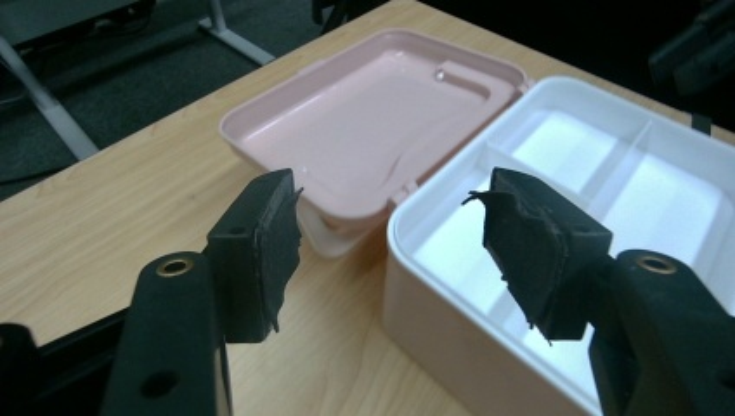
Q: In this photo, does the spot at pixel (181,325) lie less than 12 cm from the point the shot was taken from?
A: yes
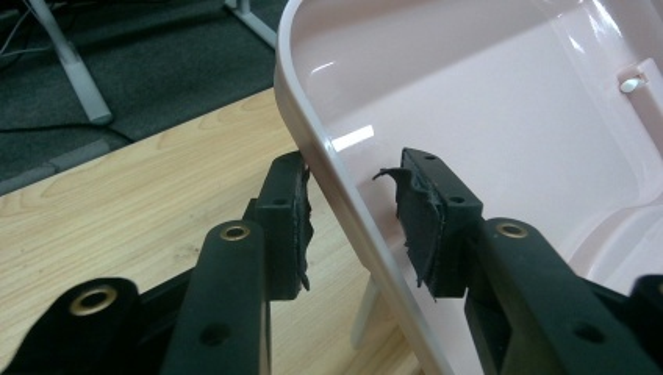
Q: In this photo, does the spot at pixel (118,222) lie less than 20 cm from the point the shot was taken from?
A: no
